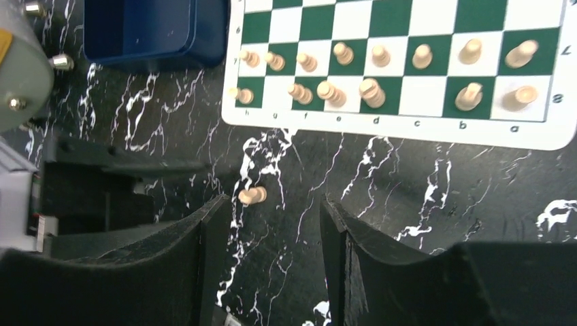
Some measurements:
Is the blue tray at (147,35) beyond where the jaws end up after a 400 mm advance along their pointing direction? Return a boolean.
false
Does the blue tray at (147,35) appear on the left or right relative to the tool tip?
Left, no doubt.
